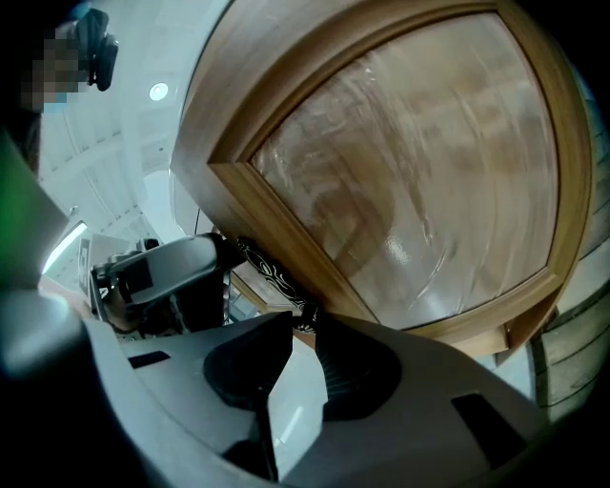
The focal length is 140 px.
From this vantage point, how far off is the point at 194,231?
0.249 metres
